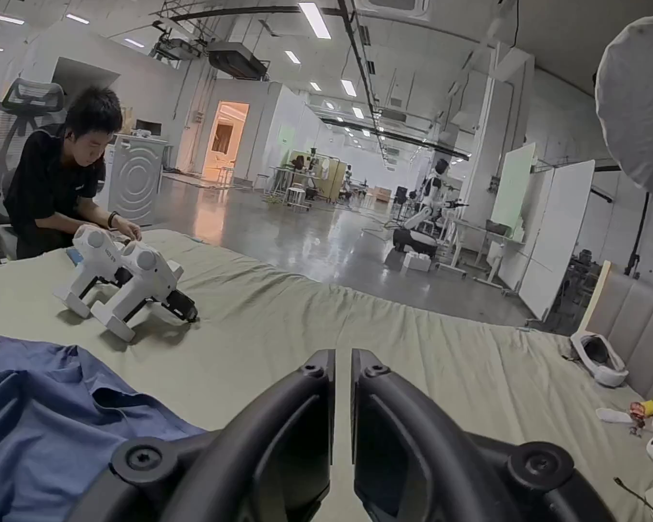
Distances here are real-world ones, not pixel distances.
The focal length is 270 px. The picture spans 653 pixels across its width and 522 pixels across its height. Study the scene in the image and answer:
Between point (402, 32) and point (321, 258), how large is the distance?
580.2 cm

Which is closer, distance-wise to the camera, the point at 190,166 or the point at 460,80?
the point at 460,80

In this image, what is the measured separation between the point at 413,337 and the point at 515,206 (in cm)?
354.2

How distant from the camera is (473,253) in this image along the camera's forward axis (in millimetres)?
4782

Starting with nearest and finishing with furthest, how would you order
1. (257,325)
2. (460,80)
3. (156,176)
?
(257,325)
(156,176)
(460,80)

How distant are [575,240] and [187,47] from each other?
27.325 ft

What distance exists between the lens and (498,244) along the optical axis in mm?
3992

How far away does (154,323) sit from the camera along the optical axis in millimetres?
510

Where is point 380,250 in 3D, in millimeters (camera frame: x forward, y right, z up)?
(3968, 793, 148)

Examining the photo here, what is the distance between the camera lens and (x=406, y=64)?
5.643 meters

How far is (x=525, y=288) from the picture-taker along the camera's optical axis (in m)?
2.794

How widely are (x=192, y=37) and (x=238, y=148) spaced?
3198 mm

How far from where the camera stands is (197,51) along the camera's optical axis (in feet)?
16.707

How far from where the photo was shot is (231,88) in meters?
6.177

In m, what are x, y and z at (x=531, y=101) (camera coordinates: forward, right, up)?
(4.521, 4.889, 3.741)

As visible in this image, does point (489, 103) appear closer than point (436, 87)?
Yes

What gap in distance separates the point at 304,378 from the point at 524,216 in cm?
429.5

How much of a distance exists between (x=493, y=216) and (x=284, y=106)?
5.683 meters

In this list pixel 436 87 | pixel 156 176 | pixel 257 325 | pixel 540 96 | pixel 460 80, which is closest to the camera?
pixel 257 325

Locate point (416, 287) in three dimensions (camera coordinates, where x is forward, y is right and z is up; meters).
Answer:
(2.765, 0.935, -0.286)

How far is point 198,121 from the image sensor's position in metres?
6.297

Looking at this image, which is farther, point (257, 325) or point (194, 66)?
point (194, 66)

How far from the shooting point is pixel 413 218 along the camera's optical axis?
396.4cm
